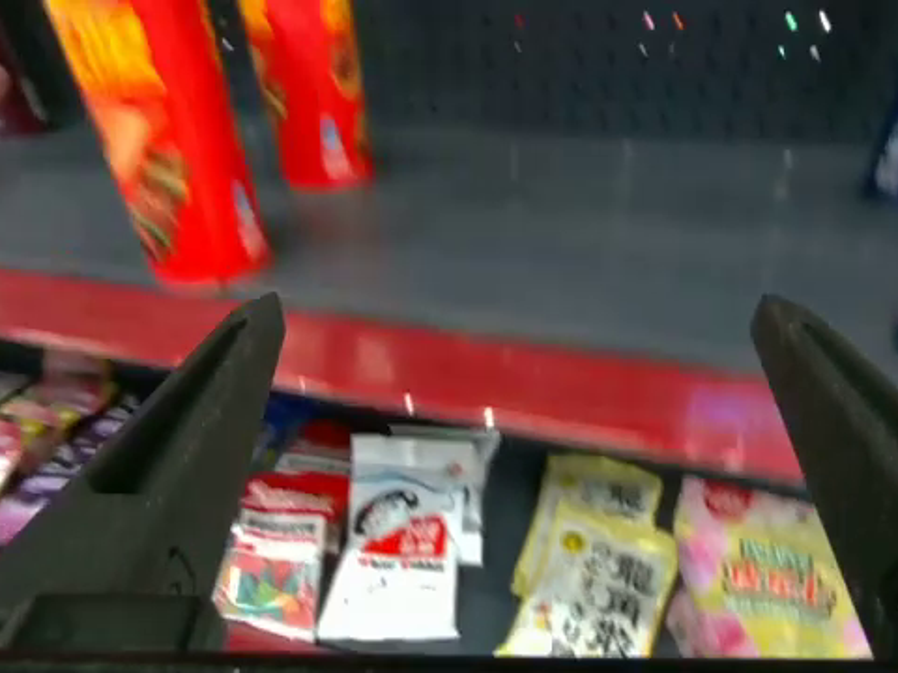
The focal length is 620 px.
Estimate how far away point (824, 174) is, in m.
0.433
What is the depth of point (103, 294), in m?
0.346
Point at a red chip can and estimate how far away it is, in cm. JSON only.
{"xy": [302, 30], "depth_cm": 37.7}
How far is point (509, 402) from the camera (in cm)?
29.3
